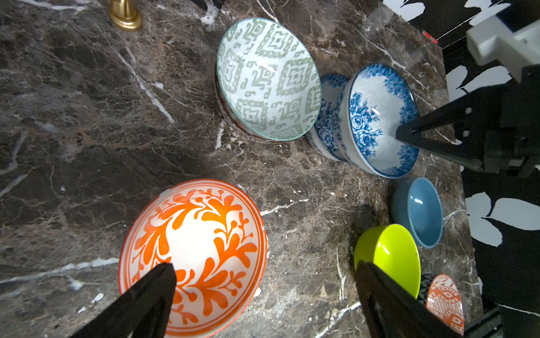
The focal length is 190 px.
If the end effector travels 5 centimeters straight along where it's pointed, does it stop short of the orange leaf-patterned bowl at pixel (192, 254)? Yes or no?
Yes
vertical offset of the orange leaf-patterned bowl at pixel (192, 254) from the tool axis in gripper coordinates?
Down: 7.2 centimeters
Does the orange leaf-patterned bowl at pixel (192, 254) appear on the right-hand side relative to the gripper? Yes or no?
No
